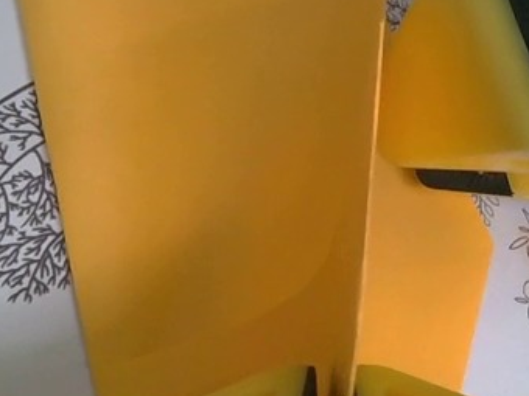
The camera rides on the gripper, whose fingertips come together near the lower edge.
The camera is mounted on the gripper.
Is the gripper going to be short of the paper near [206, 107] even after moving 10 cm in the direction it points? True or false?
false

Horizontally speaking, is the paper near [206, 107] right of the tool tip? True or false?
false

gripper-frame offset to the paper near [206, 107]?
left: 2.7 cm, then up: 2.6 cm, then forward: 5.6 cm

